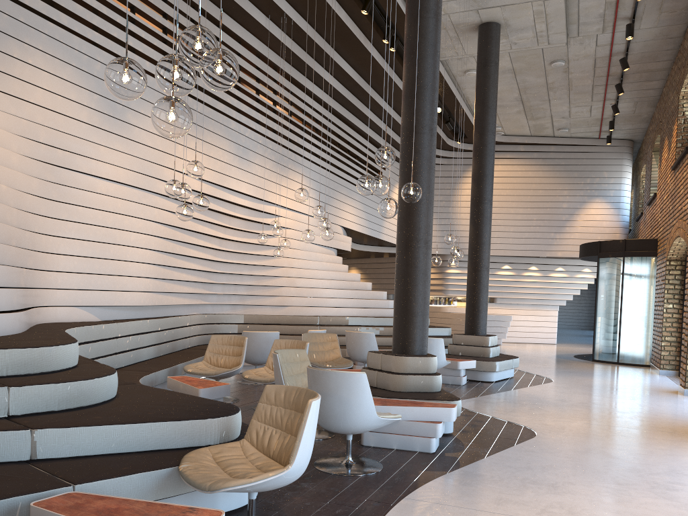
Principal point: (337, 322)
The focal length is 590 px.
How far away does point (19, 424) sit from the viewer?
315cm

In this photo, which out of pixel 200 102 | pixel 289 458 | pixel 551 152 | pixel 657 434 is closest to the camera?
pixel 289 458

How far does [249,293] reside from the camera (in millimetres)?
10707

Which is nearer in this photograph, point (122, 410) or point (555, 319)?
point (122, 410)

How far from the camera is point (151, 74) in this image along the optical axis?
7380mm

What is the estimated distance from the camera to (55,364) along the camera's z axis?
3.76 meters

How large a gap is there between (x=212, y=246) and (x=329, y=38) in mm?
4283

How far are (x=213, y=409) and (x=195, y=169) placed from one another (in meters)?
2.68

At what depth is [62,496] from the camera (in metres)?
2.60

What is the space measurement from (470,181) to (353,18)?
8.83 m

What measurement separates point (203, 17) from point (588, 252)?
9986 mm

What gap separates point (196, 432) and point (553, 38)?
10.2 m

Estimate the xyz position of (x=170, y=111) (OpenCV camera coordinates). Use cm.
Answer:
(-67, -84, 237)

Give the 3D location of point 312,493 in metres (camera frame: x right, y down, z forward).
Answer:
(-0.16, 1.12, 3.86)

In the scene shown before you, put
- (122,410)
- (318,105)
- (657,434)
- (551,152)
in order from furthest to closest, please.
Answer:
1. (551,152)
2. (318,105)
3. (657,434)
4. (122,410)

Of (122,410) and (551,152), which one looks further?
(551,152)

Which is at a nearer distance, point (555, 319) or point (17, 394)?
point (17, 394)

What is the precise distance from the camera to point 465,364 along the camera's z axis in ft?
29.9

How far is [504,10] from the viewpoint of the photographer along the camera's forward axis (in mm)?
9576

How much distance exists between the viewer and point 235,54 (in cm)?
916

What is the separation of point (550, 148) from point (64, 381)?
16.8 m

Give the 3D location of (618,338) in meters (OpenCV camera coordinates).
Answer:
(6.26, 0.36, 13.19)

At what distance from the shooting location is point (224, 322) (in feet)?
34.7
